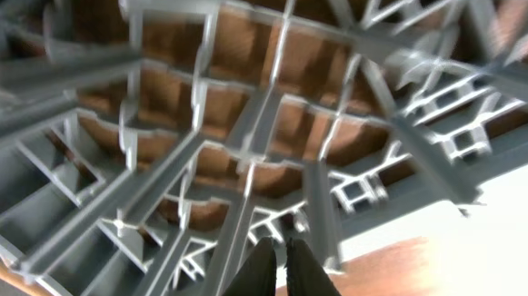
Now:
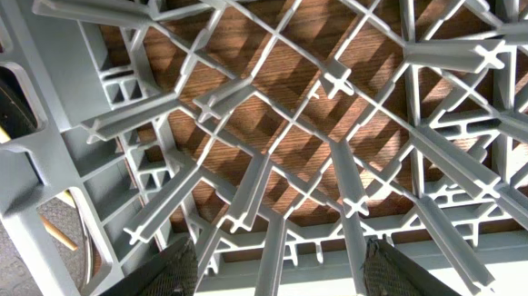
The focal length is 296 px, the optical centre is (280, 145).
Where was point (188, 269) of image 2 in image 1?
on the gripper
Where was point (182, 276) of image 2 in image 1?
on the gripper
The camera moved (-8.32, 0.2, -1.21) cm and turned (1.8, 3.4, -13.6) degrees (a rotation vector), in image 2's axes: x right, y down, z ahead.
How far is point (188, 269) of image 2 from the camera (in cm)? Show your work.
Same point in image 1: it moves with the camera, so can't triangulate
Depth ≈ 8.9 cm
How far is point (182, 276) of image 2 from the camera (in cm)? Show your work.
Same point in image 1: it moves with the camera, so can't triangulate
Depth ≈ 8.3 cm
